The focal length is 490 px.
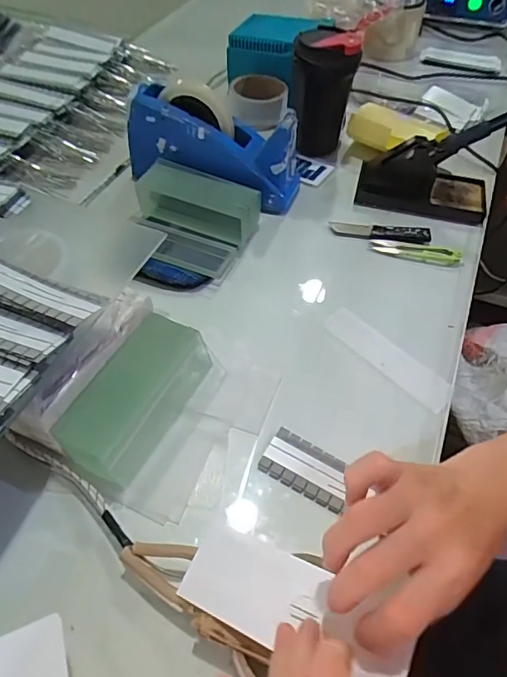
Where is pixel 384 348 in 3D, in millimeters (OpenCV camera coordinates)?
(131, 10, 491)

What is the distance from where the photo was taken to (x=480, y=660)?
1.299ft

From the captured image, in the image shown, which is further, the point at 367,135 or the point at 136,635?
the point at 367,135

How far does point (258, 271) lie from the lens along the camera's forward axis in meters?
0.561

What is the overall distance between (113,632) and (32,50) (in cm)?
85.9

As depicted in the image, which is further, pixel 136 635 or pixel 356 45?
pixel 356 45

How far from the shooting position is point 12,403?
12.98 inches

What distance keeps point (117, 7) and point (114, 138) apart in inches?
20.77

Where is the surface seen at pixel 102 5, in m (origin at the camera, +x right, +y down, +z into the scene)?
(-0.317, -0.700, 1.032)

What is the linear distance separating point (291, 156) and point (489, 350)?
66.0 centimetres

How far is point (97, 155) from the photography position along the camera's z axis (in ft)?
2.189

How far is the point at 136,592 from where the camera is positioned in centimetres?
34.7

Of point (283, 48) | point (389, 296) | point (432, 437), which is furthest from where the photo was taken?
point (283, 48)

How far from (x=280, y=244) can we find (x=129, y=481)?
1.056ft

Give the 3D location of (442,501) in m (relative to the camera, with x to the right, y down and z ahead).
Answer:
(0.105, 0.090, 0.273)

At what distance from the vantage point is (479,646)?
15.81 inches

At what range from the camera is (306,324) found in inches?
20.12

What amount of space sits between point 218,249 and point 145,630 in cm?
37.4

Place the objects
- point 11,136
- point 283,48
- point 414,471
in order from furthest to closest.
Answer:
1. point 283,48
2. point 11,136
3. point 414,471

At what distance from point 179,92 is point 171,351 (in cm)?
32.7

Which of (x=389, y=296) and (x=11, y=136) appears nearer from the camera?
(x=389, y=296)

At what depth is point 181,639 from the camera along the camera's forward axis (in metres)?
0.329

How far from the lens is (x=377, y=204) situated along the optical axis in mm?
639
